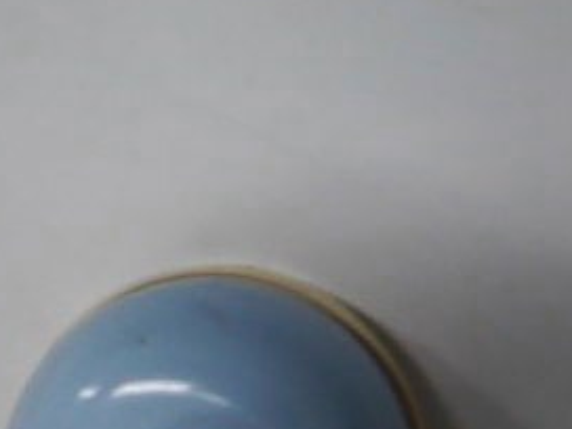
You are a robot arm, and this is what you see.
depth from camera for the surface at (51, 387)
Approximately 13.7 centimeters.
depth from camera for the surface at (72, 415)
Approximately 13.3 centimeters.
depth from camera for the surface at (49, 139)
Approximately 17.5 centimeters.
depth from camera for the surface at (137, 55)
Approximately 17.6 centimeters.
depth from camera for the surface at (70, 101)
Approximately 17.6 centimeters.
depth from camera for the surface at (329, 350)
Approximately 13.8 centimeters.
